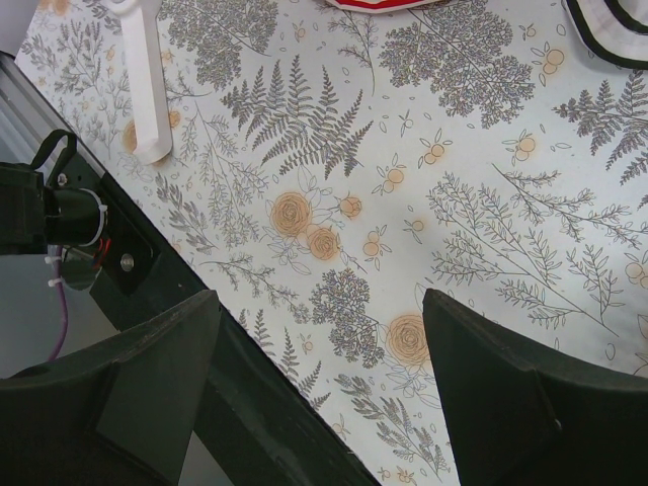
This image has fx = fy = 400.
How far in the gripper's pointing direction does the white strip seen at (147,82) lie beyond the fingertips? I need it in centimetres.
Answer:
30.3
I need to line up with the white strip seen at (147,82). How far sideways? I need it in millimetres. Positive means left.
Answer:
+180
